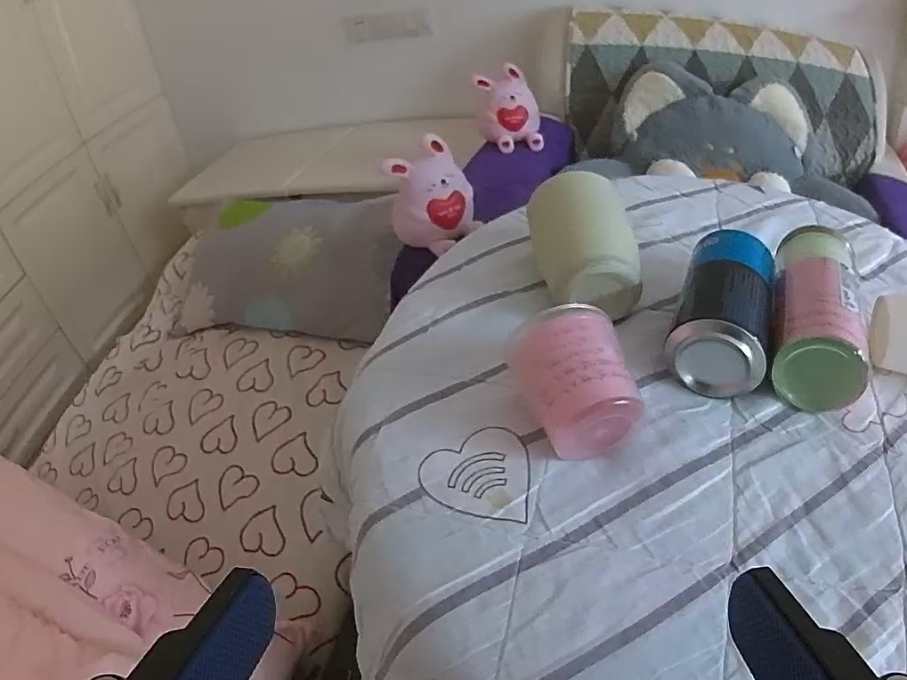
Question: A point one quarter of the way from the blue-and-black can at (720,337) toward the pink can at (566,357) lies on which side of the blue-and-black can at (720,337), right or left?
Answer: Left

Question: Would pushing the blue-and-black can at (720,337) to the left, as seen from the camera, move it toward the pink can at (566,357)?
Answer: Yes

